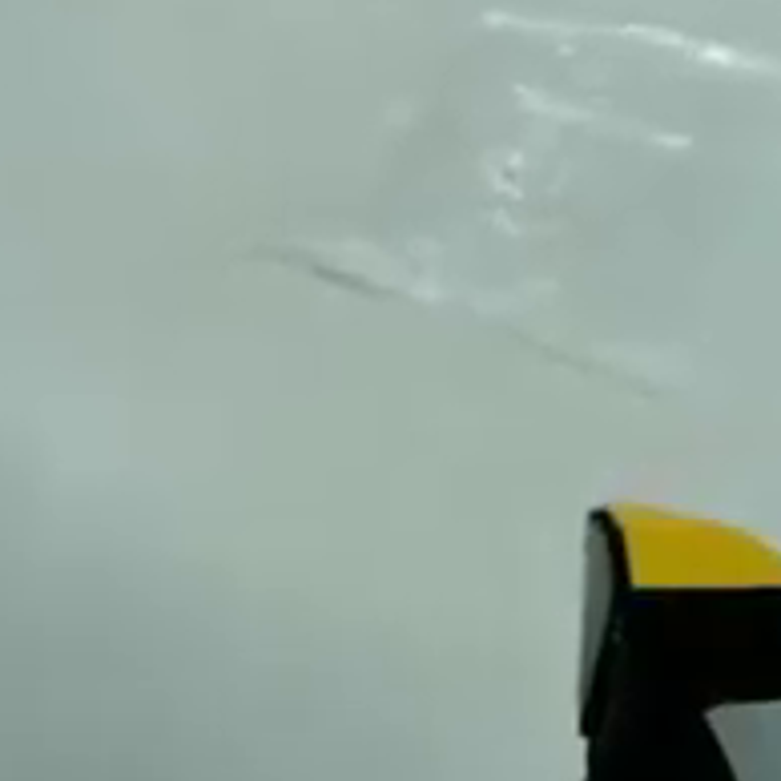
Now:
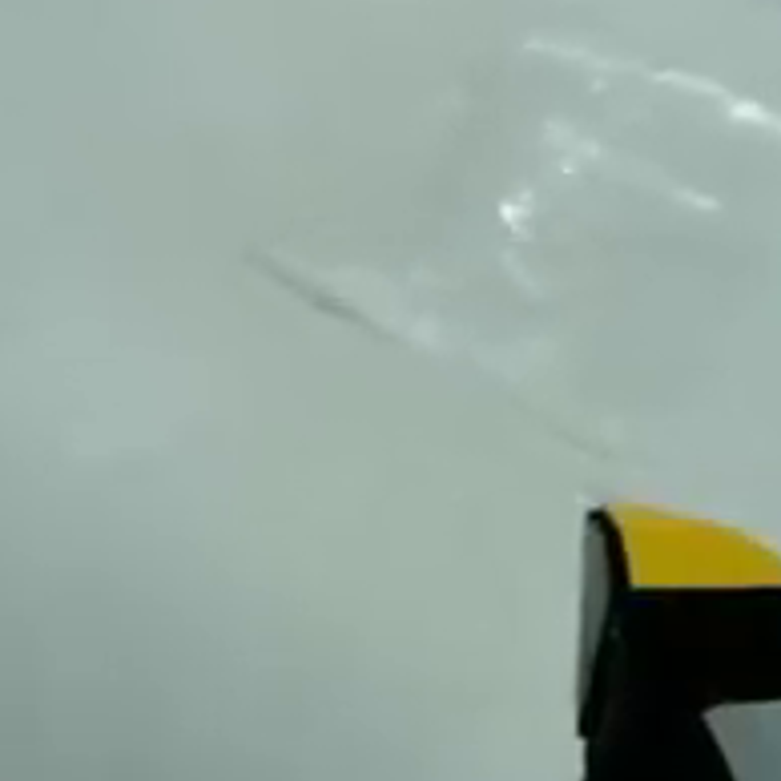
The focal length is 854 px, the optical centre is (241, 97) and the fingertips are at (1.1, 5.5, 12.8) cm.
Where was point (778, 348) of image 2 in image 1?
[765, 264]
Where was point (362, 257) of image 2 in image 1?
[349, 231]
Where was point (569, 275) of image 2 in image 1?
[557, 222]
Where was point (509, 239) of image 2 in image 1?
[496, 197]
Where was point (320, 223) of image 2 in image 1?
[309, 204]
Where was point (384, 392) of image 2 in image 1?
[391, 348]
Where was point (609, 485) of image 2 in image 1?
[617, 406]
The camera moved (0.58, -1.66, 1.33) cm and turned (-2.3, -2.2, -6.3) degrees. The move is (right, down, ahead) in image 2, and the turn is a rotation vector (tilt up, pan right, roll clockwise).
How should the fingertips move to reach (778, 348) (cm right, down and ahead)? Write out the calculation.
Same point in image 1: (765, 264)
Lens distortion: too large to triangulate
Depth ≈ 25.0 cm
Right of the camera ≈ 19.1 cm
Down from the camera ≈ 8.9 cm
Offset = (right, down, depth) - fingertips = (19.1, 8.9, 25.0) - (1.1, 5.5, 12.8) = (18.0, 3.4, 12.2) cm
Between the fingers? no
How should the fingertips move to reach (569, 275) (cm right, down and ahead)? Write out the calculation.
Same point in image 1: (557, 222)
Lens distortion: too large to triangulate
Depth ≈ 29.8 cm
Right of the camera ≈ 12.3 cm
Down from the camera ≈ 6.7 cm
Offset = (right, down, depth) - fingertips = (12.3, 6.7, 29.8) - (1.1, 5.5, 12.8) = (11.2, 1.2, 17.0) cm
Between the fingers? no
